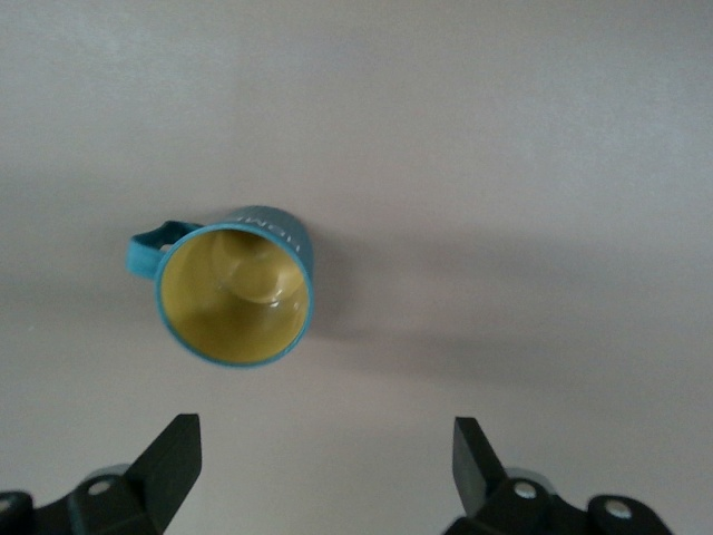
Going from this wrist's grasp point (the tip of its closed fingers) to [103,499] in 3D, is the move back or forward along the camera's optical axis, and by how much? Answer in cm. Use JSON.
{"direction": "back", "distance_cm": 6.4}

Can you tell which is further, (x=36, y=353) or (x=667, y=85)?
(x=36, y=353)

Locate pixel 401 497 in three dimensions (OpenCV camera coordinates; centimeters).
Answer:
(3.7, 20.2, 38.0)

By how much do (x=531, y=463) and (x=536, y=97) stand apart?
0.985 ft

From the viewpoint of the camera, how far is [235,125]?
292mm

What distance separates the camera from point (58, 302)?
1.054ft

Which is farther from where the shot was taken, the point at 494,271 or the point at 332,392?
the point at 332,392

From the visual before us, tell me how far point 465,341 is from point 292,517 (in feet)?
0.727

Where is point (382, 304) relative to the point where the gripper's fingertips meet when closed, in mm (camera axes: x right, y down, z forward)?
(29, -32, 167)

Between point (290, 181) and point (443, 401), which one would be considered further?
point (443, 401)

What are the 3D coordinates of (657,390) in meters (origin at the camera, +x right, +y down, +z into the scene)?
(0.252, 0.102, 0.360)

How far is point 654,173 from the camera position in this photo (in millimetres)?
311

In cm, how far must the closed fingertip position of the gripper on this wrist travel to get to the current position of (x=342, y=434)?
21.2

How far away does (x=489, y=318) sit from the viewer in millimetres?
337

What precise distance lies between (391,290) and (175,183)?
174 millimetres

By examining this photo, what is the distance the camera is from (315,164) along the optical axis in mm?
301

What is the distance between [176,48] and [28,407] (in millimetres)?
301

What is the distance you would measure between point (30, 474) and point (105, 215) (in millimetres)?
237

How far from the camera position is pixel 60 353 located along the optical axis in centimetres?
33.2

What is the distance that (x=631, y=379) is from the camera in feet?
1.169

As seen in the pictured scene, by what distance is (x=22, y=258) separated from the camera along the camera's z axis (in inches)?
12.24

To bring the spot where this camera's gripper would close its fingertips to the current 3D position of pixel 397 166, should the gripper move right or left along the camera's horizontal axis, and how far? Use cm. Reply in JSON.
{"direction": "right", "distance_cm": 3.7}

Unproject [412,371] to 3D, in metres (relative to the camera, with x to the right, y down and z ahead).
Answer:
(0.043, 0.082, 0.347)

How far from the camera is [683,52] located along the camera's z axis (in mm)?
290

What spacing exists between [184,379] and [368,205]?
200 mm
